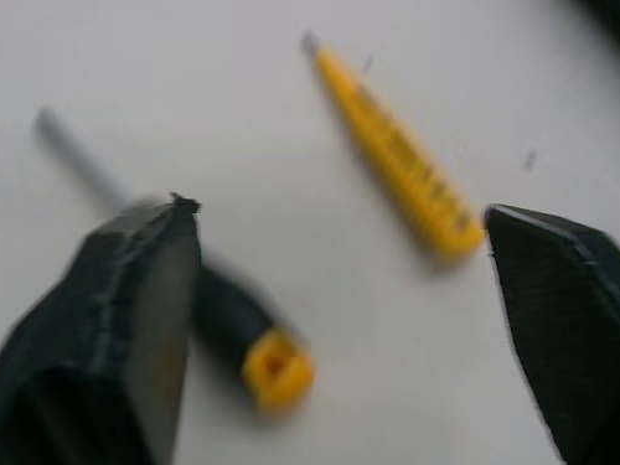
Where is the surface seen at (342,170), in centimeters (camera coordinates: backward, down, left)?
(-22.0, -2.8, -1.5)

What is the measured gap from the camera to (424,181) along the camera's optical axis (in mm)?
195

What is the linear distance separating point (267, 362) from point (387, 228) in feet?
0.256

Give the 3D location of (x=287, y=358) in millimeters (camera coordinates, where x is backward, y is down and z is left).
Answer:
(-153, 40, 7)

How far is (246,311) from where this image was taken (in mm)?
161

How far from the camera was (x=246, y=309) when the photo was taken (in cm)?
16.1

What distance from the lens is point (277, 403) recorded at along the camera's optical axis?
0.148 m

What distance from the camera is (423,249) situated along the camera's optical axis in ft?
0.626

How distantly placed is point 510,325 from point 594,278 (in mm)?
28

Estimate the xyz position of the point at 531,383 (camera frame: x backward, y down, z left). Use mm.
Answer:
(-81, 26, -38)

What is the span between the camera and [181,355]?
7.9 cm

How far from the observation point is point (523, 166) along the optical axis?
0.215 m

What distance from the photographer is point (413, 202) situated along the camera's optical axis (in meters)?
0.191

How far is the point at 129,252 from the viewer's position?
0.219 ft
